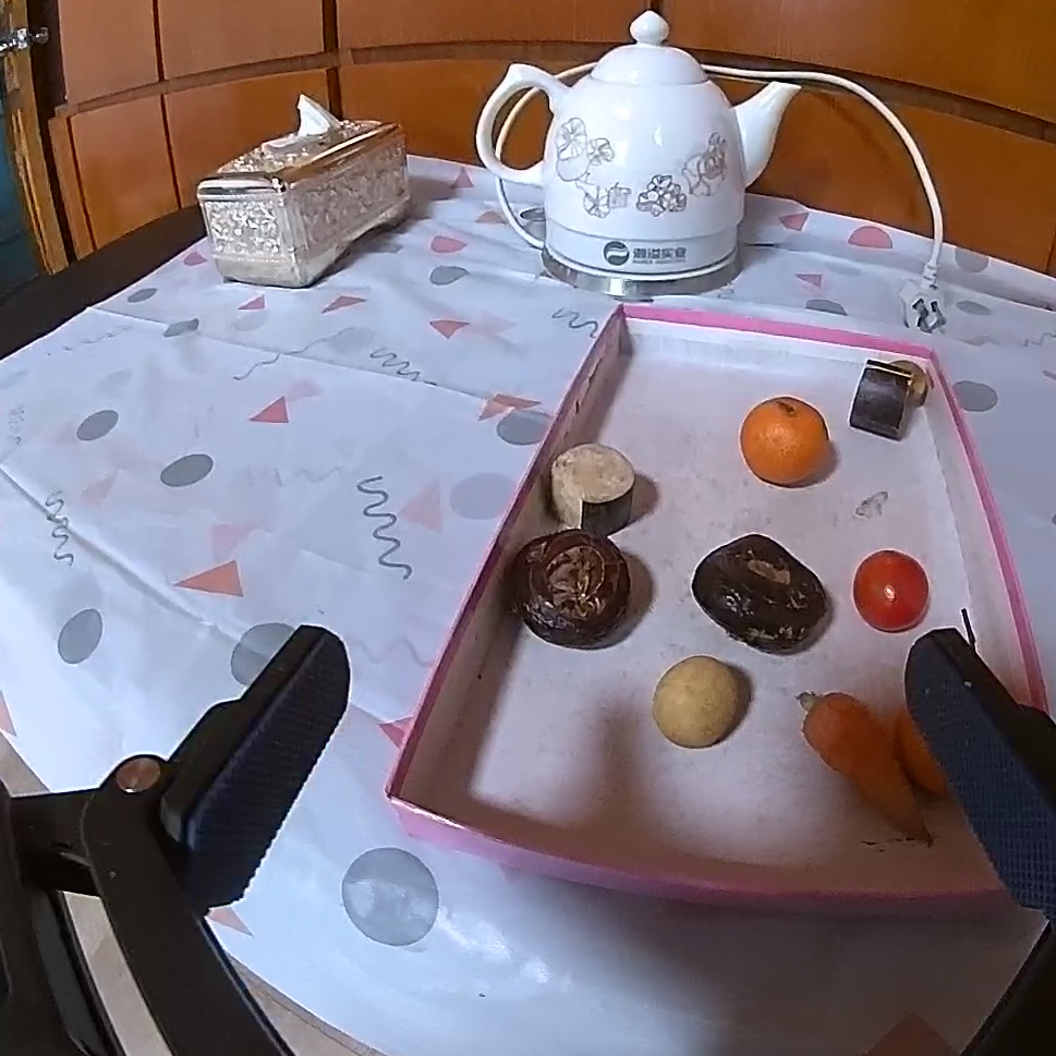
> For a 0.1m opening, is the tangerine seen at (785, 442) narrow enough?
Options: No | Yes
Yes
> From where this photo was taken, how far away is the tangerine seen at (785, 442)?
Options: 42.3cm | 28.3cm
28.3cm
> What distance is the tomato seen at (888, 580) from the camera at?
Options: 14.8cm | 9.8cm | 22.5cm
22.5cm
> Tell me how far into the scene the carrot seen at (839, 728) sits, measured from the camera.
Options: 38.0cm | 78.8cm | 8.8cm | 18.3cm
18.3cm
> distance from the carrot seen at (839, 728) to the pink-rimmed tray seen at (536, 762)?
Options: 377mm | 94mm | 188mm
94mm
